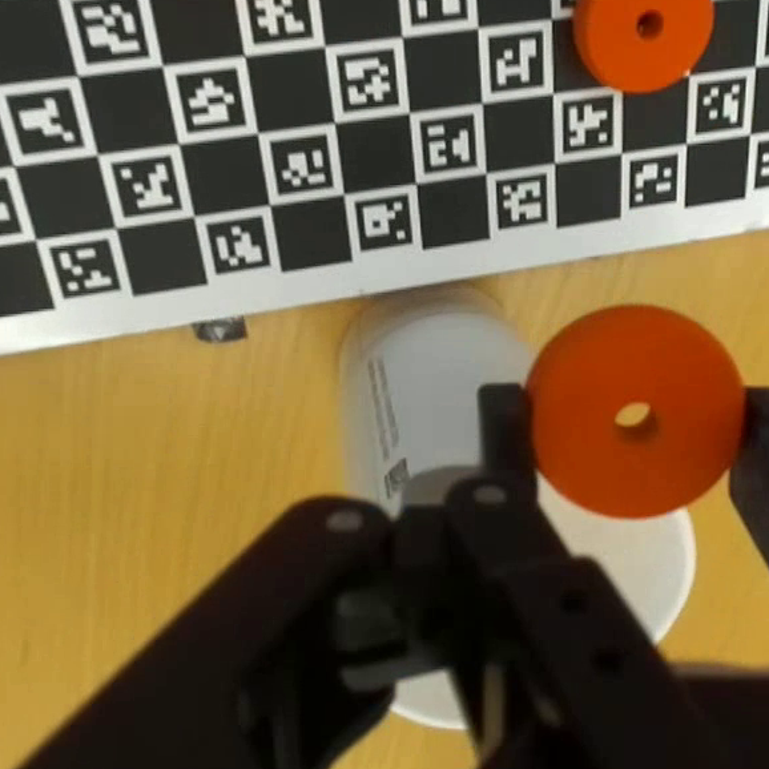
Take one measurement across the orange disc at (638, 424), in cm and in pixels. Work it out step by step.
True size ≈ 3.5 cm
Edges: (628, 306), (646, 516)
Size in the image = √((646 - 628)² + (516 - 306)²) = 211 px
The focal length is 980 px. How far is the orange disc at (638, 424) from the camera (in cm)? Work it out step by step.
Distance from the camera = focal length × true size / size in the image = 980 × 3.5 / 211 = 16.3 cm
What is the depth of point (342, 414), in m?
0.28
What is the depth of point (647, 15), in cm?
25.7
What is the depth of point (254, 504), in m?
0.33
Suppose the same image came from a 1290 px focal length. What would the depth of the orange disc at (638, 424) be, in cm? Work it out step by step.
Distance from the camera = focal length × true size / size in the image = 1290 × 3.5 / 211 = 21.4 cm
